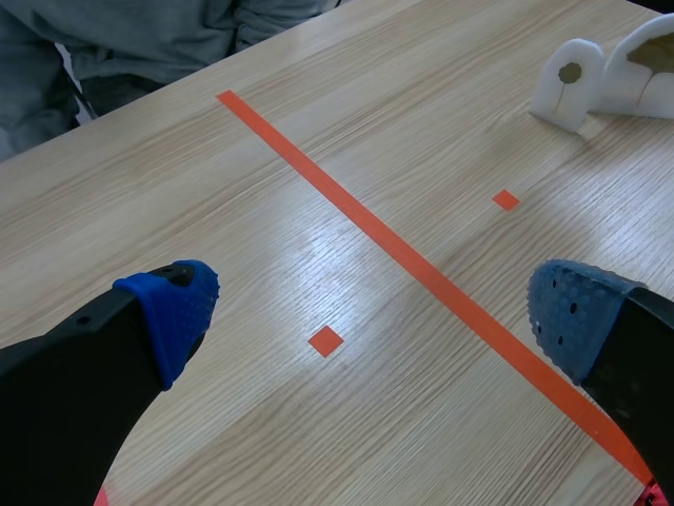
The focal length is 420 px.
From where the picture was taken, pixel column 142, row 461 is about 279 millimetres away.
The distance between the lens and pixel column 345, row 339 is 318 millimetres.
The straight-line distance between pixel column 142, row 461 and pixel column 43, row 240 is 239 millimetres.
